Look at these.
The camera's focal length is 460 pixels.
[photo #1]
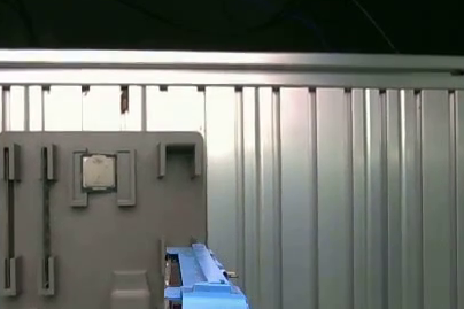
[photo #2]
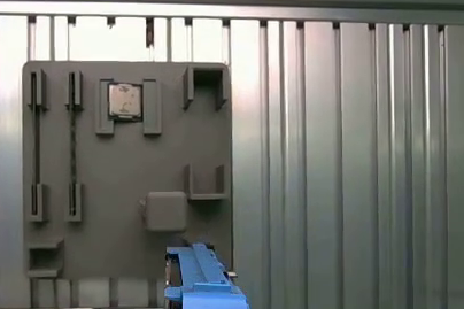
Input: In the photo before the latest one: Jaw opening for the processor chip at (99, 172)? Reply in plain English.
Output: The width across the processor chip at (99, 172) works out to 3.3 centimeters.
